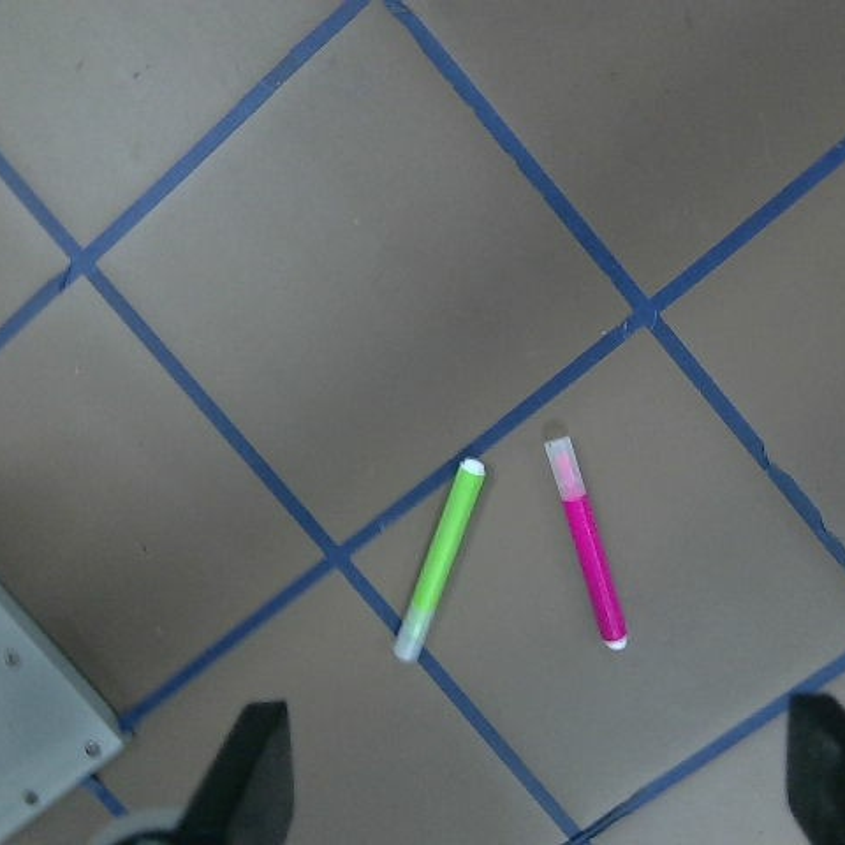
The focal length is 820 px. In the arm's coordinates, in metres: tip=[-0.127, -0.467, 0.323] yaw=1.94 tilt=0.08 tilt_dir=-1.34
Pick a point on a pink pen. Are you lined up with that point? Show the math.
Pink pen: at (562, 456)
Going straight down, the gripper lands at: (541, 463)
Gap right in the image ≈ 0.012 m
Gap up in the image ≈ 0.005 m
Image right, in the arm's axes = (cos(yaw), sin(yaw)) = (cos(1.94), sin(1.94)) = (-0.361, 0.933)
Image up, in the arm's axes = (-sin(yaw), cos(yaw)) = (-0.933, -0.361)
Move = gap right * image right + gap up * image up = 0.012 * (-0.361, 0.933) + 0.005 * (-0.933, -0.361) = (-0.009, 0.009) m
Goal = tip + move = (-0.127, -0.467) + (-0.009, 0.009) = (-0.136, -0.458) m
Length of the move = sqrt((-0.009)^2 + 0.009^2) = 0.013 m
Lined up (within 0.02 m)? 0.013 < 0.02, so yes
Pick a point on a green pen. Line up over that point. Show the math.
Green pen: at (472, 474)
Going straight down, the gripper lands at: (541, 463)
Gap right in the image ≈ -0.040 m
Gap up in the image ≈ -0.005 m
Image right, in the arm's axes = (cos(yaw), sin(yaw)) = (cos(1.94), sin(1.94)) = (-0.361, 0.933)
Image up, in the arm's axes = (-sin(yaw), cos(yaw)) = (-0.933, -0.361)
Move = gap right * image right + gap up * image up = -0.040 * (-0.361, 0.933) + (-0.005) * (-0.933, -0.361) = (0.019, -0.036) m
Goal = tip + move = (-0.127, -0.467) + (0.019, -0.036) = (-0.108, -0.503) m
Length of the move = sqrt(0.019^2 + (-0.036)^2) = 0.041 m
Already lined up (within 0.02 m)? 0.041 >= 0.02, so no
